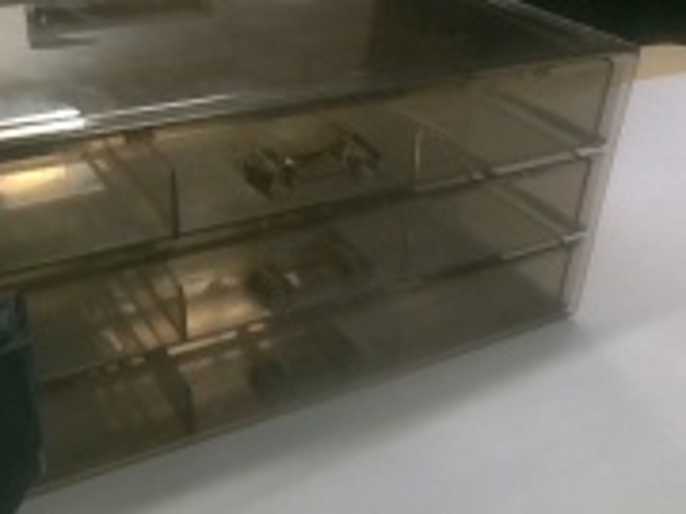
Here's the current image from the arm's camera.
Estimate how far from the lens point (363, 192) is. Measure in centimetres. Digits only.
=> 23.2
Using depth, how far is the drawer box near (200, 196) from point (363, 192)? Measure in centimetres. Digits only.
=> 4.9
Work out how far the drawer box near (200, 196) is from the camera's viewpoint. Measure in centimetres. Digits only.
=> 20.6
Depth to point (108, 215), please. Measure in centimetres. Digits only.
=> 19.6
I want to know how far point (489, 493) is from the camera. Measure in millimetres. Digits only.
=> 237
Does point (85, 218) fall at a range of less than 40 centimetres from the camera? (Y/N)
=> Y
